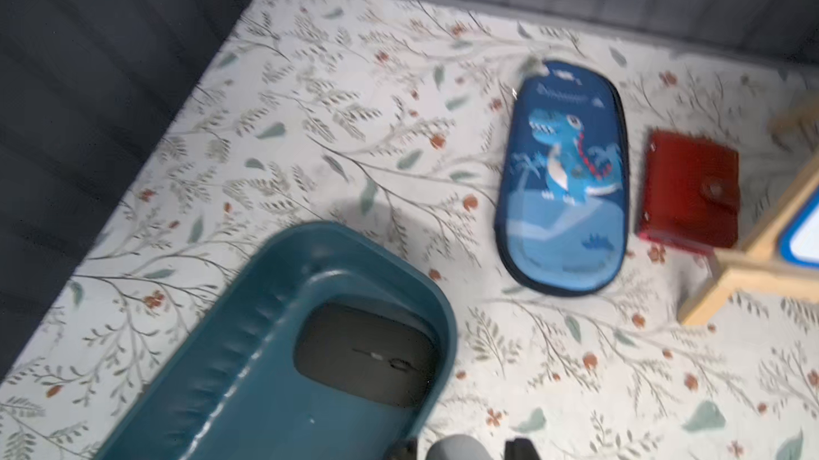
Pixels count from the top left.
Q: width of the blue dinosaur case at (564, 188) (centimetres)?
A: 10.6
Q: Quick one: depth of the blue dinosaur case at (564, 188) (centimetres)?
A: 31.8
